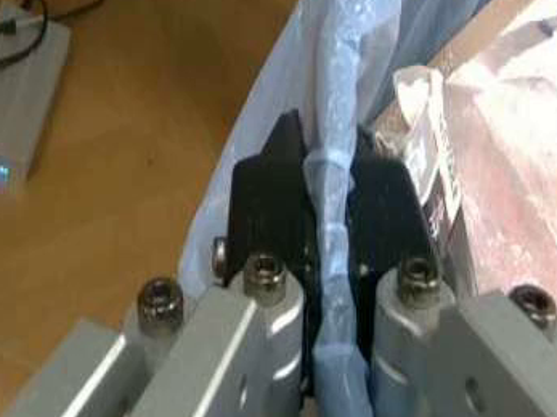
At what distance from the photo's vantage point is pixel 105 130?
1008 millimetres

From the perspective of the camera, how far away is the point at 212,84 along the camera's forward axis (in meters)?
1.163

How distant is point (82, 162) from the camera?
96.5cm

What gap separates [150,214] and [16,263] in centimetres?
23.7

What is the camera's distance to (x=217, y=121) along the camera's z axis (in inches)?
44.49

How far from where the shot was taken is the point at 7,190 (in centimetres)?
88.9

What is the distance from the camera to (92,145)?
0.988 metres

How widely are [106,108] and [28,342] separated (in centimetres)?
37.2

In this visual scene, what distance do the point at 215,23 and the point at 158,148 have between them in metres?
0.326

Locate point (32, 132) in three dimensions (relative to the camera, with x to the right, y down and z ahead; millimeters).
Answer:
(-434, -102, 905)

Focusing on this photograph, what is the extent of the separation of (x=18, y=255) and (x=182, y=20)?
554mm

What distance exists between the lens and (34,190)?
910mm

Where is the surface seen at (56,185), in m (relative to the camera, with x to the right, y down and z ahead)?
(-0.399, -0.032, 0.930)

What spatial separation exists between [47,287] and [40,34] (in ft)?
1.223

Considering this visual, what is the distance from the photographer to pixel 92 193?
95.3 centimetres

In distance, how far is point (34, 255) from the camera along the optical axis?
873 mm

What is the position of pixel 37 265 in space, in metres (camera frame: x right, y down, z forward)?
(-0.403, 0.070, 0.870)
